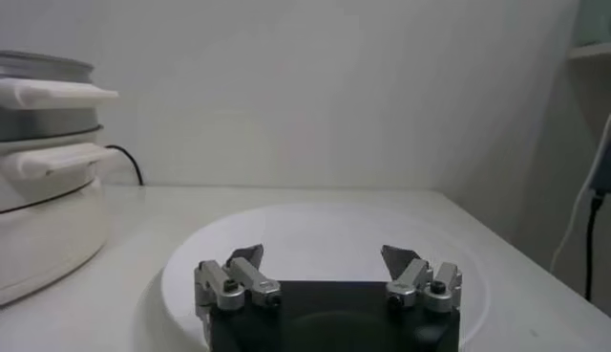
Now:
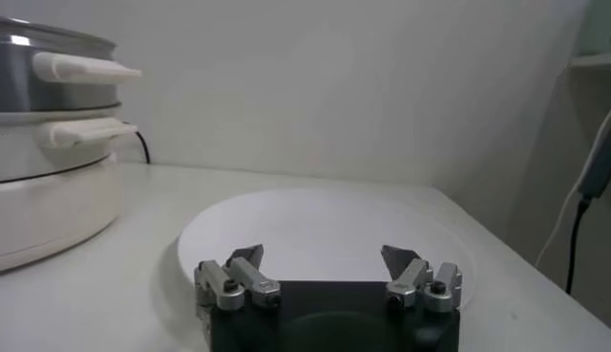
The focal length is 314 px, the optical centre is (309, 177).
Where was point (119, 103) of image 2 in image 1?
[100, 127]
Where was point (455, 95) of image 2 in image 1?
[452, 96]
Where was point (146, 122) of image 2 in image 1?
[136, 143]
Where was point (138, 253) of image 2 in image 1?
[123, 284]
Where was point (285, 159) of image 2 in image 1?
[281, 173]
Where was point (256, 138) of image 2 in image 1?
[250, 153]
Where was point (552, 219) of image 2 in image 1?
[563, 219]
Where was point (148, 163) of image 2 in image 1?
[141, 184]
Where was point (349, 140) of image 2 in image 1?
[346, 149]
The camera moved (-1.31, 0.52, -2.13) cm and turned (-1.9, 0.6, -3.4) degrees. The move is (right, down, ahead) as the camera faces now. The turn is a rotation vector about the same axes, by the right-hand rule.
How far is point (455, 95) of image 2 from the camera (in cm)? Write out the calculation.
Match in image 1: (452, 96)
Lens distortion: small
Corrected for the turn = (452, 96) rotated by (1.9, -0.6, 3.4) degrees = (454, 94)
Shift in x = 454 - 455 = -1 px, too small to triangulate
Depth ≈ 64.2 cm
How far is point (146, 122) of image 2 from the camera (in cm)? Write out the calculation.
Match in image 1: (136, 143)
Lens distortion: small
Corrected for the turn = (136, 143) rotated by (1.9, -0.6, 3.4) degrees = (134, 122)
Shift in x = 134 - 146 = -12 px
Pixels from centre = 134 - 309 = -175 px
Depth = (focal length · move right - pixels from centre · move ahead) / shift = (314 · (-1.31) - (-175) · (-2.13)) / (-12) = (-411.34 - 372.75) / (-12) = -784.09 / (-12) = 65.3 cm
